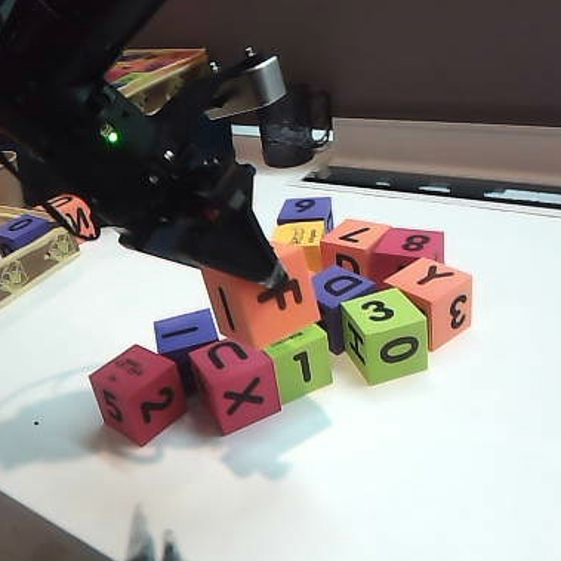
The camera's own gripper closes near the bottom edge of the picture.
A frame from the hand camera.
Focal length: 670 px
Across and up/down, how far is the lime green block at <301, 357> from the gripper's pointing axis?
65 mm to the right; 232 mm down

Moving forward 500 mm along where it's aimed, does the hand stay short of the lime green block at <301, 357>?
no

